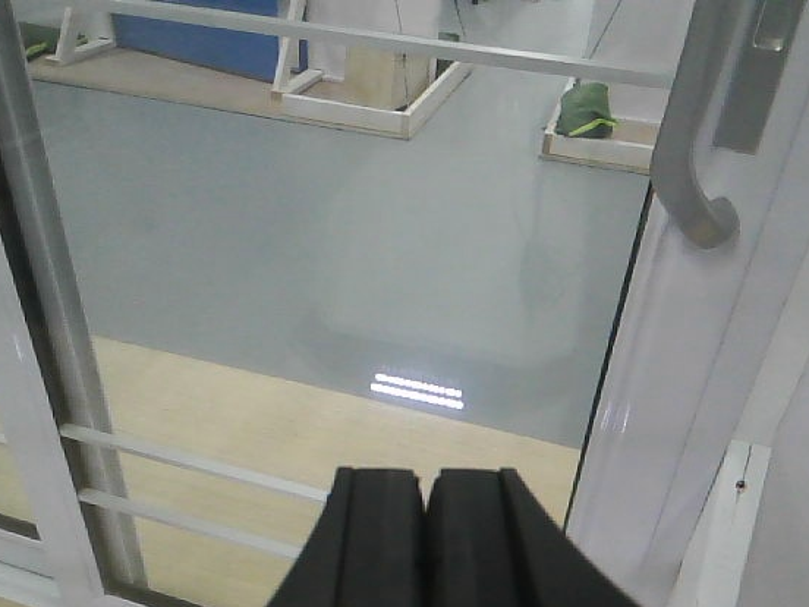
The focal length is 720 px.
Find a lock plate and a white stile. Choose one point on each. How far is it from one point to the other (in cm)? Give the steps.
Lock plate: at (756, 75), depth ≈ 44.0 cm
White stile: at (647, 398), depth ≈ 58.6 cm
Offset across the image ≈ 21.0 cm
Depth offset = 58.6 − 44.0 = 14.6 cm
Total distance = √(offset across the image² + depth offset²) = √(21.0² + 14.6²) = 25.6 cm
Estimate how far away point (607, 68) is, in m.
0.479
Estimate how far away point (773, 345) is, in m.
0.538
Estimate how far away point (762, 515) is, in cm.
62.1
